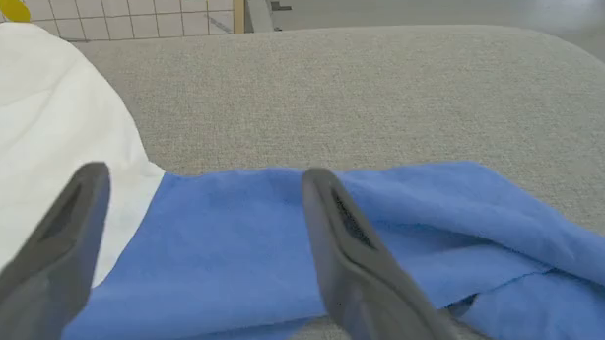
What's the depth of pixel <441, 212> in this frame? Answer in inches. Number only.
9.6

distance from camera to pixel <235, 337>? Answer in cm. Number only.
20.9

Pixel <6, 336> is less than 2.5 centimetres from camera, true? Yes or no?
no

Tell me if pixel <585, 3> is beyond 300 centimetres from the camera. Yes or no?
no

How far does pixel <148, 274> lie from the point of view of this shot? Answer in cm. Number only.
21.9

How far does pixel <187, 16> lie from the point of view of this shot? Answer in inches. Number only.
34.7

